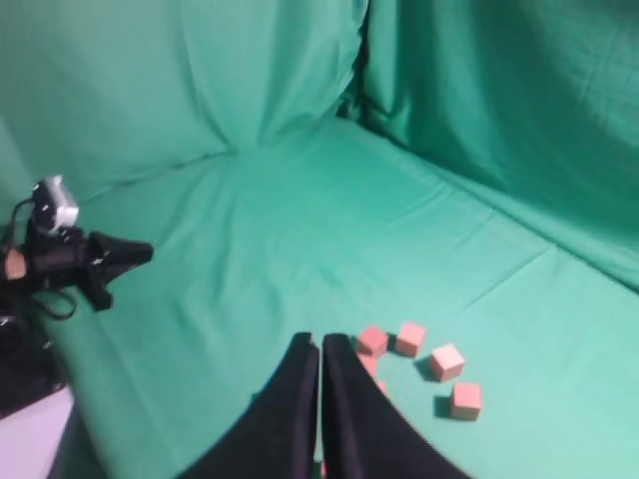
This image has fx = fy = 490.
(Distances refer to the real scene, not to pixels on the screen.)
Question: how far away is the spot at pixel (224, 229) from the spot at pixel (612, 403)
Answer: about 63.4 centimetres

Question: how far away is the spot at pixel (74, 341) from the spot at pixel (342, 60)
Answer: about 79.0 centimetres

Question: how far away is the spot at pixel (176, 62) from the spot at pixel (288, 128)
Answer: about 31.9 centimetres

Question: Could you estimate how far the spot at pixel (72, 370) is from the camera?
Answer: about 64.1 centimetres

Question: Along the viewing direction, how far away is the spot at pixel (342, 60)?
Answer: about 111.5 centimetres

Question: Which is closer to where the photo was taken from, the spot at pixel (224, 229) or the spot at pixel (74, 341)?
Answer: the spot at pixel (74, 341)

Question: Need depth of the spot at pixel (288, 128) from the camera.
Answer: about 114.9 centimetres

